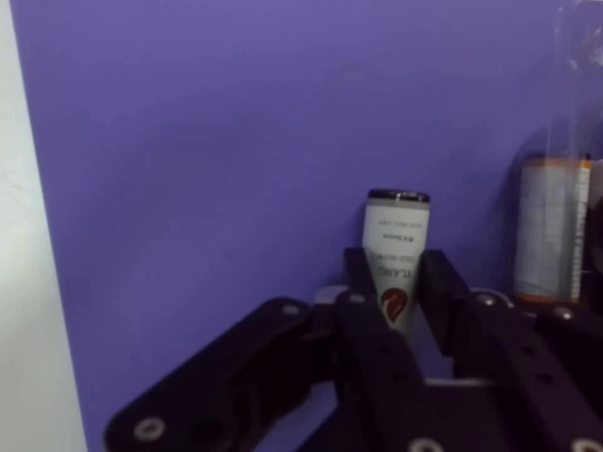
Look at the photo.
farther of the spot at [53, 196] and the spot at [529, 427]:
the spot at [53, 196]
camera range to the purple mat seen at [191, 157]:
17.9 centimetres
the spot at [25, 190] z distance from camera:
17.2 centimetres
